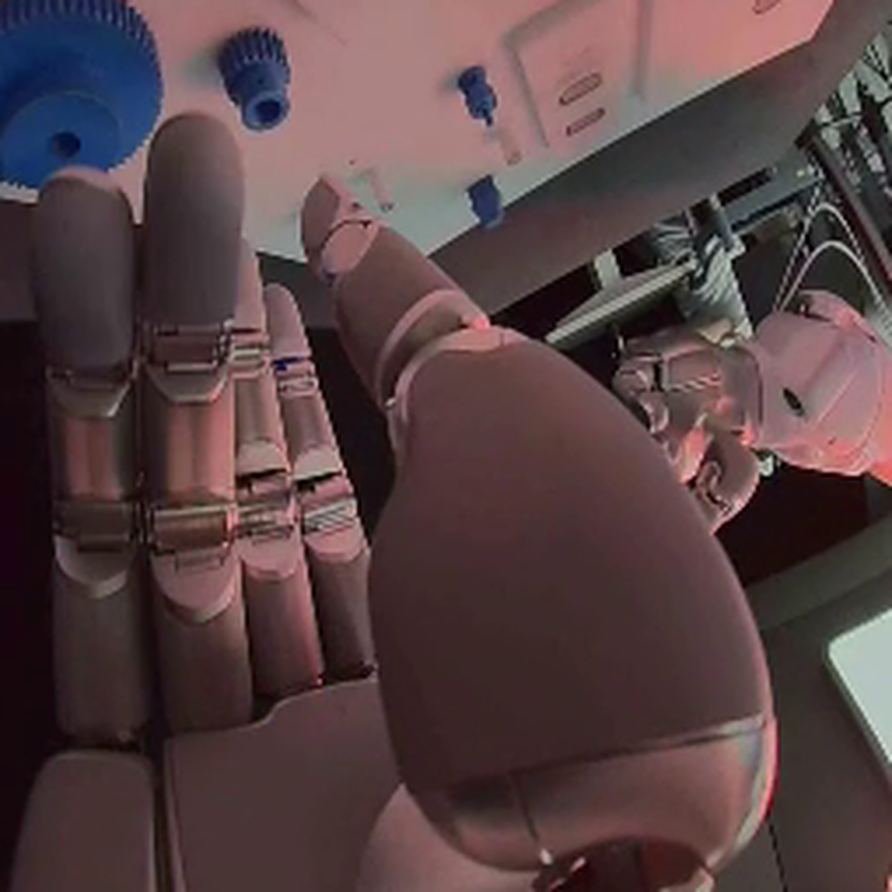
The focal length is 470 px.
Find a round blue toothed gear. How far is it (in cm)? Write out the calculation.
Location: (257, 61)
Opposite edges: (246, 34), (269, 129)
Apparent span = sqrt((269 - 246)^2 + (129 - 34)^2) = 98 px
True span: about 2.6 cm
Depth = focal length * true span / apparent span = 470 * 2.6 / 98 = 12.5 cm
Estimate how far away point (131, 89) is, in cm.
10.5
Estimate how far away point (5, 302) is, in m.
0.173
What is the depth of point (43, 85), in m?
0.085
